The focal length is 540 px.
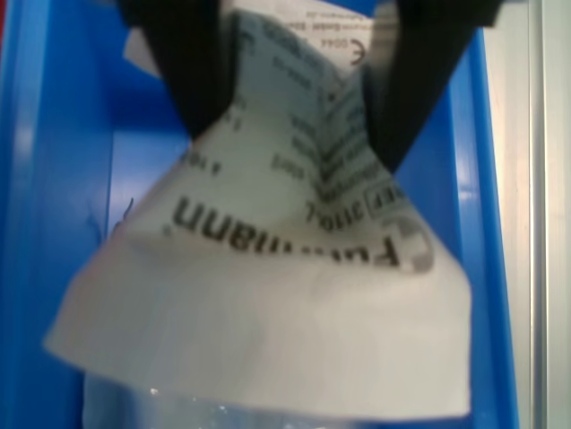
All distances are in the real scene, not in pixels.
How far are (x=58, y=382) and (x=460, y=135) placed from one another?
158 mm

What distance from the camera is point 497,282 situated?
0.542 feet

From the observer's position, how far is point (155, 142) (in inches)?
11.22

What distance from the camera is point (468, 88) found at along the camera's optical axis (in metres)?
0.182

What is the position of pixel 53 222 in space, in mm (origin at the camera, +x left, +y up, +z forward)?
(75, -2, 179)

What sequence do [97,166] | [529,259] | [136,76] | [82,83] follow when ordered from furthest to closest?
[529,259] > [136,76] > [97,166] > [82,83]

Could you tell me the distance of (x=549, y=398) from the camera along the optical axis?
28.7 centimetres

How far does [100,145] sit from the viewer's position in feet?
0.831

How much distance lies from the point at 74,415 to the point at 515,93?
0.940 feet

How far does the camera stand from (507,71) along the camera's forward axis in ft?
1.078

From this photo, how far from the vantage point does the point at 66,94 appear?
0.192 m

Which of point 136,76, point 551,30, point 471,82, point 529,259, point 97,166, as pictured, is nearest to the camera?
point 471,82

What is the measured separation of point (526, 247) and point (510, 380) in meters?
0.164

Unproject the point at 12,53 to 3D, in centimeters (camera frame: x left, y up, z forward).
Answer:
(8.1, 4.8, 16.3)

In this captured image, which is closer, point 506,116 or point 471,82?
point 471,82

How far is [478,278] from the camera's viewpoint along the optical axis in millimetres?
168

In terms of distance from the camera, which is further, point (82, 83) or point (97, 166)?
point (97, 166)

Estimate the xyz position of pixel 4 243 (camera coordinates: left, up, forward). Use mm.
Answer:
(77, -8, 152)

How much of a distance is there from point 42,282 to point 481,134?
0.145 meters

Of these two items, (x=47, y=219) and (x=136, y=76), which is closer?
(x=47, y=219)

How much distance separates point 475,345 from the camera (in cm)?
16.5

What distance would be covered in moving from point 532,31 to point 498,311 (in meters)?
0.241

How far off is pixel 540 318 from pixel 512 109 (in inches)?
4.74
